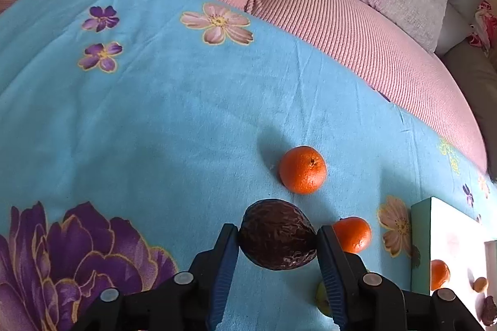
(1) If a crop mistakenly cut the tangerine near [439, 269] out of the photo, which half was kept, left or right?
Solution: left
(2) If the image were flipped vertically, which would be further left, the tangerine near [439, 269] or the orange near [303, 170]?
Solution: the orange
(3) Imagine looking back at the camera from the far side of the scene. Would the orange near [303, 170] be on your right or left compared to the small tan round fruit near [478, 284]?
Solution: right
